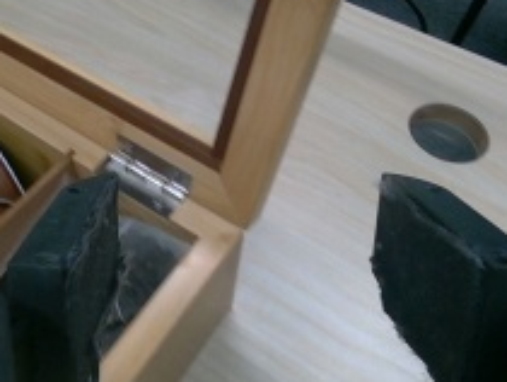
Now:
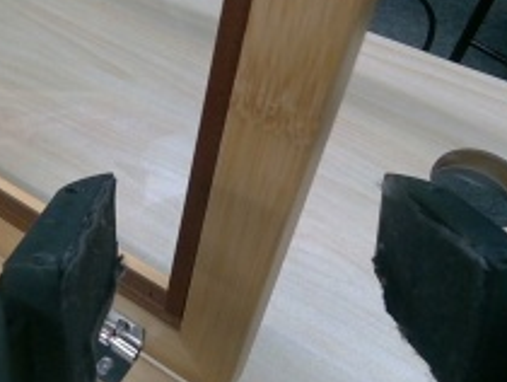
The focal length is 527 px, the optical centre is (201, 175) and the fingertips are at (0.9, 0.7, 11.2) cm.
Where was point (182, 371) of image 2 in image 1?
[217, 206]
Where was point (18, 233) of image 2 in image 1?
[96, 108]
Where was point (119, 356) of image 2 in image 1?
[170, 202]
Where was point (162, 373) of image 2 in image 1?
[203, 211]
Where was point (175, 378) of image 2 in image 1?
[211, 214]
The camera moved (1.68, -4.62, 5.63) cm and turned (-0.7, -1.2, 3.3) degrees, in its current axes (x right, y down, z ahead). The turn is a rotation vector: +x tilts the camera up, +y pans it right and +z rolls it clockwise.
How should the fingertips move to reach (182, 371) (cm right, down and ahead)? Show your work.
In image 1: (217, 206)
Lens distortion: small
Without the rotation = (217, 206) rotated by (0.7, 1.2, -3.3) degrees = (230, 198)
Parallax in y = 198 - 371 = -173 px
Pixels from centre = 198 - 175 = 23 px
Depth = (focal length * move down - pixels from centre * move ahead) / parallax = (527 * (-4.62) - 23 * 5.63) / (-173) = (-2434.74 - 129.49) / (-173) = -2564.23 / (-173) = 14.8 cm
Right of the camera = (x - centre x) * depth / focal length = (182 - 201) * 14.8 / 527 = -0.5 cm
Down from the camera = (y - centre y) * depth / focal length = (371 - 175) * 14.8 / 527 = 5.5 cm
From the fingertips = (right, down, depth) - fingertips = (-0.5, 5.5, 14.8) - (0.9, 0.7, 11.2) = (-1.4, 4.8, 3.6) cm
Between the fingers? no
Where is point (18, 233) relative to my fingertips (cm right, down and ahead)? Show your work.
In image 1: (96, 108)
Lens distortion: small
Without the rotation = (96, 108) rotated by (0.7, 1.2, -3.3) degrees = (103, 108)
Parallax in y = 108 - 233 = -125 px
Pixels from centre = 108 - 175 = -67 px
Depth = (focal length * move down - pixels from centre * move ahead) / parallax = (527 * (-4.62) - (-67) * 5.63) / (-125) = (-2434.74 - (-377.21)) / (-125) = -2057.53 / (-125) = 16.5 cm
Right of the camera = (x - centre x) * depth / focal length = (18 - 201) * 16.5 / 527 = -5.7 cm
Down from the camera = (y - centre y) * depth / focal length = (233 - 175) * 16.5 / 527 = 1.8 cm
From the fingertips = (right, down, depth) - fingertips = (-5.7, 1.8, 16.5) - (0.9, 0.7, 11.2) = (-6.6, 1.1, 5.3) cm
Between the fingers? no
